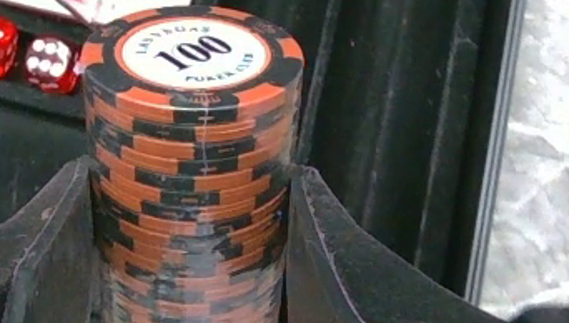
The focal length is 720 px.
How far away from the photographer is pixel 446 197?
0.830 feet

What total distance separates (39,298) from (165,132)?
0.127 feet

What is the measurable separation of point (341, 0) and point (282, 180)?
15.5 cm

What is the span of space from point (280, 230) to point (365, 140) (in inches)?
5.76

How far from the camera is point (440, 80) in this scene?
0.266m

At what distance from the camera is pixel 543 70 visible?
0.995 feet

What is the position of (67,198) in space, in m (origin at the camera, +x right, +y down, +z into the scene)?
(-0.036, 0.006, 0.119)

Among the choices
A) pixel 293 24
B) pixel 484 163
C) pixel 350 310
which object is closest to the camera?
pixel 350 310

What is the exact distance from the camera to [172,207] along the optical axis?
0.123 m

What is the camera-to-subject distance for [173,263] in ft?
0.425

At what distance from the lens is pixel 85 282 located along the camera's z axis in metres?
0.119

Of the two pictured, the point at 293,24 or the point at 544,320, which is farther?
the point at 293,24

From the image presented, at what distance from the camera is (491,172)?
0.792 ft

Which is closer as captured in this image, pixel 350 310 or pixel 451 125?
pixel 350 310

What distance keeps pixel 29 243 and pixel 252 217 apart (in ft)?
0.143

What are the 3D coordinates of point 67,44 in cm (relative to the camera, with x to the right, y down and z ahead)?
(-8.1, -4.4, 26.1)

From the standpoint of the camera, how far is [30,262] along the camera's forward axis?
0.091 metres

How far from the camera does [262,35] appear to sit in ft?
0.443

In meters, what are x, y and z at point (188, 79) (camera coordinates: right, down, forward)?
(-0.016, -0.014, 0.120)

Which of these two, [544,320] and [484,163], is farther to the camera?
[484,163]

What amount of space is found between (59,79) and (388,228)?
0.434 feet

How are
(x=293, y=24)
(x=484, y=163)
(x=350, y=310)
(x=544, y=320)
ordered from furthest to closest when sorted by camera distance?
1. (x=293, y=24)
2. (x=484, y=163)
3. (x=350, y=310)
4. (x=544, y=320)

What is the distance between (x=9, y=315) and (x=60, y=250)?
2.5cm
